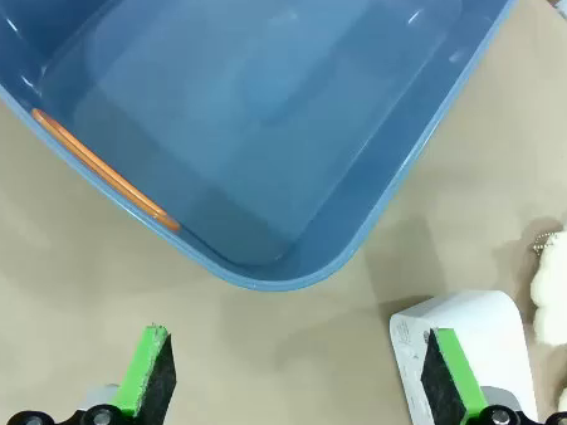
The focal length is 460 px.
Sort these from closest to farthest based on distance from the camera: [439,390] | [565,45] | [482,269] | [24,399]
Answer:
[439,390] < [24,399] < [482,269] < [565,45]

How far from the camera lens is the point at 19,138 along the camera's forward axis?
234 mm

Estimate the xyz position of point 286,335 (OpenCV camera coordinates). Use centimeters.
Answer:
(0.1, 6.7, 24.3)

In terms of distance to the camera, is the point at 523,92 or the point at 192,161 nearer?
the point at 192,161

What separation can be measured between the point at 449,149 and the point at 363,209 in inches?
5.09

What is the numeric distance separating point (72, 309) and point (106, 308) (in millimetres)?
20

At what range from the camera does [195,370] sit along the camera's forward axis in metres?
0.233

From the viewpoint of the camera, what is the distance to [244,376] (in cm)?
23.7

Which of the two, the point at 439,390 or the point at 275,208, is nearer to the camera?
the point at 439,390

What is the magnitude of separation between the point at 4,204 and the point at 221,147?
132 mm

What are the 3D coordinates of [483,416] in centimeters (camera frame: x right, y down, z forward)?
(4.8, 5.0, 9.6)

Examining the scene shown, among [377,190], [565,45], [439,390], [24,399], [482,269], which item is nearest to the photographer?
[439,390]

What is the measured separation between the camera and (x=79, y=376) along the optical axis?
0.223 m

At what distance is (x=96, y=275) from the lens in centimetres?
23.2

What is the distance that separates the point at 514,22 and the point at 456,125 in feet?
0.371

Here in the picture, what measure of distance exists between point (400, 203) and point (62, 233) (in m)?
0.195

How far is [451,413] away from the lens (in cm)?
11.1

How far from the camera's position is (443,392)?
0.120 metres

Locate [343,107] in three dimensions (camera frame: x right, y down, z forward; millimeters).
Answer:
(35, -60, 255)

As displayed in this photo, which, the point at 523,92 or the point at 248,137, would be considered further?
the point at 523,92

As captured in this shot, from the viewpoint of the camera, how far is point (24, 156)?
0.767 feet

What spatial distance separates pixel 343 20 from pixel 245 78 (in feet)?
0.244

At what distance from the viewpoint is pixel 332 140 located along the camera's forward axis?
0.251 metres
